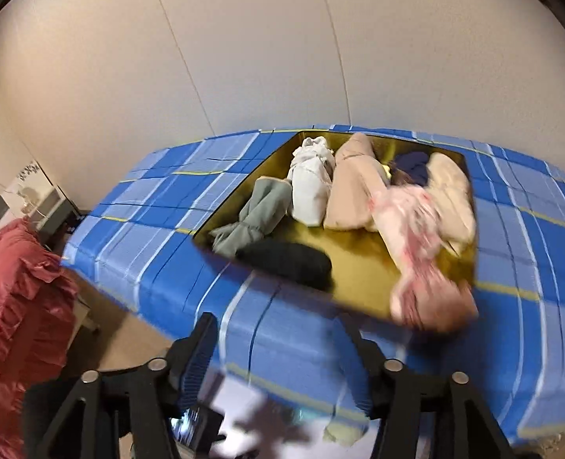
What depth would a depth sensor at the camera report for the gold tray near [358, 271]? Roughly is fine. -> Maybe 246 millimeters.
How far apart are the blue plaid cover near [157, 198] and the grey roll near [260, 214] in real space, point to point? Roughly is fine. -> About 309 millimeters, straight-line.
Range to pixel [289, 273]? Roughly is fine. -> Approximately 234 millimeters.
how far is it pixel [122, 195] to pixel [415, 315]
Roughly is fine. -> 698 millimeters or so.
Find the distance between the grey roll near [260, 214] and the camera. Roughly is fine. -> Approximately 290 millimeters.
